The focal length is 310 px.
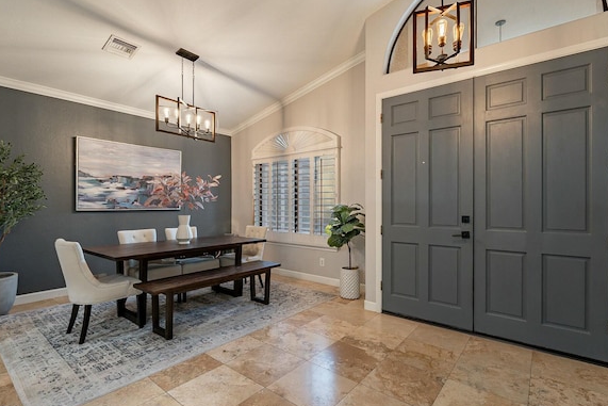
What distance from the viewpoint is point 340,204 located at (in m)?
4.71

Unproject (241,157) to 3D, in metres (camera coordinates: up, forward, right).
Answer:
(0.93, 6.20, -1.28)

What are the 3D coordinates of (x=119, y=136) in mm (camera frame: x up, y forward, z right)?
(1037, 4757, -2899)

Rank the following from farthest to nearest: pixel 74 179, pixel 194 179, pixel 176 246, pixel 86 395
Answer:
1. pixel 194 179
2. pixel 74 179
3. pixel 176 246
4. pixel 86 395

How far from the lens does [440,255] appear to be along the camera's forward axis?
327cm

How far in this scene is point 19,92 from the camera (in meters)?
3.87

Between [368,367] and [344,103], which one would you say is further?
[344,103]

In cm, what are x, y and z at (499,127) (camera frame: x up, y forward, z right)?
(72, 296, 186)

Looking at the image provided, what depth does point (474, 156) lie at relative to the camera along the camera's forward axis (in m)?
3.08

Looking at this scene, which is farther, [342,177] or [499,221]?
[342,177]

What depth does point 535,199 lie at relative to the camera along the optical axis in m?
2.79

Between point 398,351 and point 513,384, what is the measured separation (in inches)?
32.9

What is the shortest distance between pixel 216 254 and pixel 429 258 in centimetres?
292

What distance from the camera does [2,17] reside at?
112 inches

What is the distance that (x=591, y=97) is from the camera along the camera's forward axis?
2560mm

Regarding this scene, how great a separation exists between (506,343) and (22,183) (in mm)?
5562

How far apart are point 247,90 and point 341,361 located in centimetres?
419

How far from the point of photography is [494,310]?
2.99m

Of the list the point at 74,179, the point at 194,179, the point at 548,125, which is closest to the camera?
the point at 548,125

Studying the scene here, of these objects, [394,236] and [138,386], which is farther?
[394,236]

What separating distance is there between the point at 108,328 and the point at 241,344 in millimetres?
1474

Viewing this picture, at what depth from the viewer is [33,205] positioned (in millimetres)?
3945

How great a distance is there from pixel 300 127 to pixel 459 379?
4092 mm
